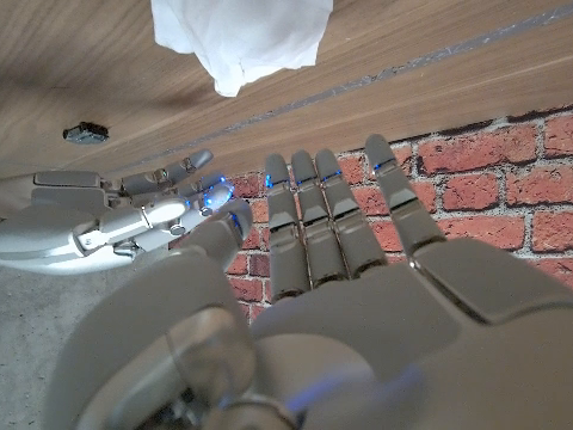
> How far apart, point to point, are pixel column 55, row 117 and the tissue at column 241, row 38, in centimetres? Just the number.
27.6
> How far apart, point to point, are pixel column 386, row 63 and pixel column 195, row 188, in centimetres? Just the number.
22.0
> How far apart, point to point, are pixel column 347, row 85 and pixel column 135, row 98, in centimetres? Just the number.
23.6
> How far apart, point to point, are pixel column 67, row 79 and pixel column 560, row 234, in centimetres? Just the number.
66.9
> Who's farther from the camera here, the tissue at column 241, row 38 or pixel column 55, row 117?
pixel column 55, row 117
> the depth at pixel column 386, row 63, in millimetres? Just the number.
264
